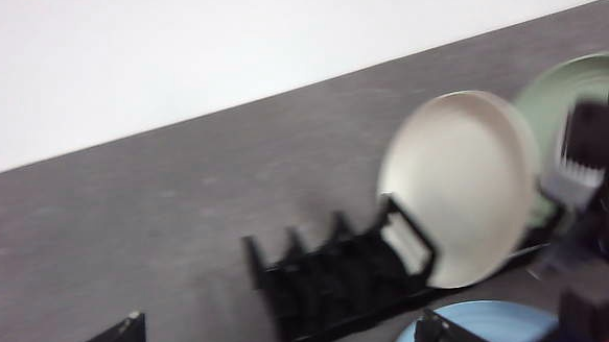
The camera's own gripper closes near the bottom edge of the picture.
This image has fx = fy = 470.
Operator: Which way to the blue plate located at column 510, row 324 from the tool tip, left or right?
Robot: right
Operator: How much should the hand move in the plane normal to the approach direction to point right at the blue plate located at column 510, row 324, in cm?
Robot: right: 22.5, down: 18.0
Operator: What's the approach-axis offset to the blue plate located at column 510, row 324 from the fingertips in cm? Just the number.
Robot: 29.4
